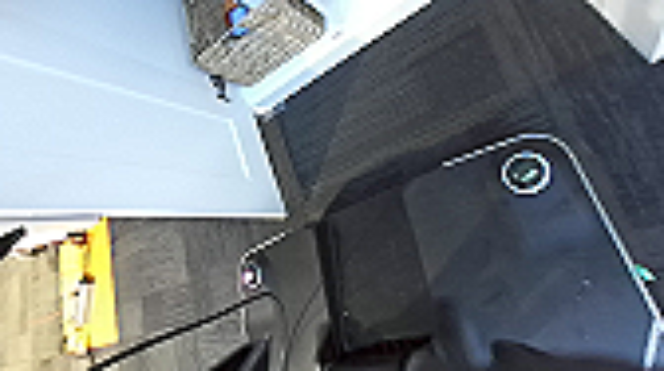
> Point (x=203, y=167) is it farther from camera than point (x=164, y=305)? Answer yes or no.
no
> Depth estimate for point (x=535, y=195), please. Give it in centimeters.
44.7 centimeters
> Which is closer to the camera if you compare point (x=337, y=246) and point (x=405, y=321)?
point (x=405, y=321)
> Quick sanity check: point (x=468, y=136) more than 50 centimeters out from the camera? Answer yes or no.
yes
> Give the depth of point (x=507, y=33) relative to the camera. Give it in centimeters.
73.7 centimeters
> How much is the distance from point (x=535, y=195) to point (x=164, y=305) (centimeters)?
139.1 centimeters
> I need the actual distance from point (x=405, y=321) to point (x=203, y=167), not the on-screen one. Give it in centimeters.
58.2 centimeters
